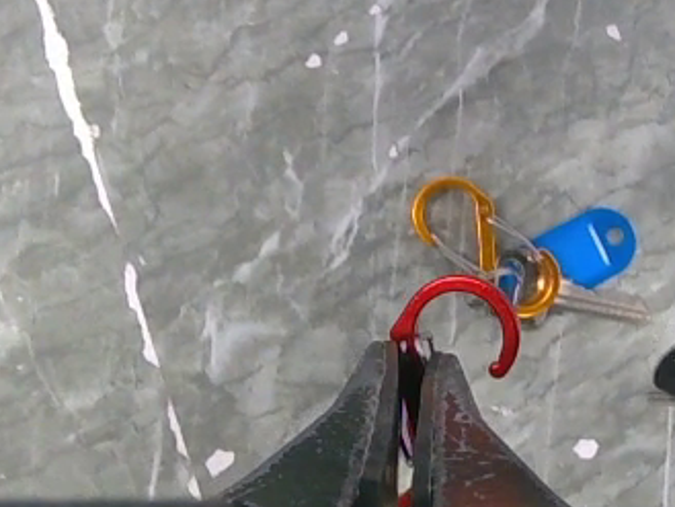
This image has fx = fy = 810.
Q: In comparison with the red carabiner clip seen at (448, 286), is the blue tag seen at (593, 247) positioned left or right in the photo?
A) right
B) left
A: A
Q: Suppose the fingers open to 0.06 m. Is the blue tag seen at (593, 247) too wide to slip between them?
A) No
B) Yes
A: A
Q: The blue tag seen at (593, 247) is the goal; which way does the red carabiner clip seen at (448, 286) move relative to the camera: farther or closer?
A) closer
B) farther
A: B
